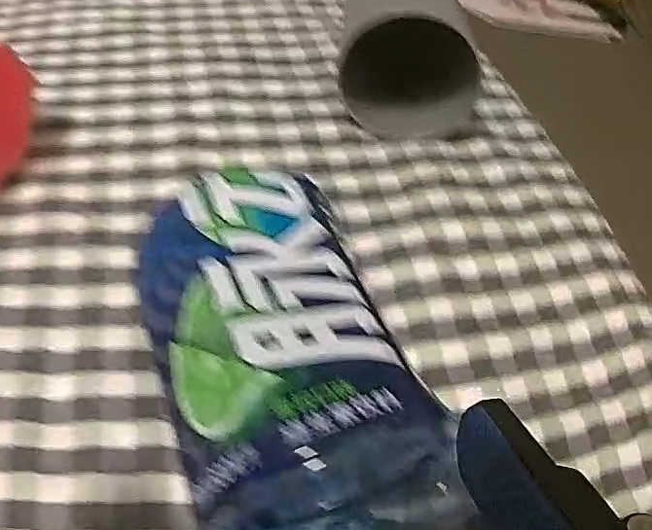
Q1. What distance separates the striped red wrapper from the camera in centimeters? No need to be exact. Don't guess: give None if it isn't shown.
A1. None

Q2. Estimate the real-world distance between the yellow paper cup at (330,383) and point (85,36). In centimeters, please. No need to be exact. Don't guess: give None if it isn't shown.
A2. None

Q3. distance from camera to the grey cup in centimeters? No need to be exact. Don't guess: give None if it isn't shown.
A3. 33 cm

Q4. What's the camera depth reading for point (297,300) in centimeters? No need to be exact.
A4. 15 cm

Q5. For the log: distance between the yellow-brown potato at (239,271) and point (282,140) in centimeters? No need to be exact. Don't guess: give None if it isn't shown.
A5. None

